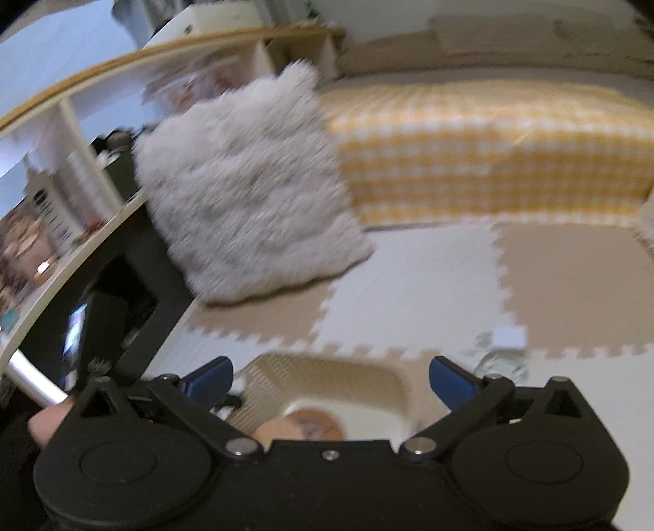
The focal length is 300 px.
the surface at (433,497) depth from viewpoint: 1.6 inches
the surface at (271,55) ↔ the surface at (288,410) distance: 58.6 inches
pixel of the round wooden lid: (282,431)
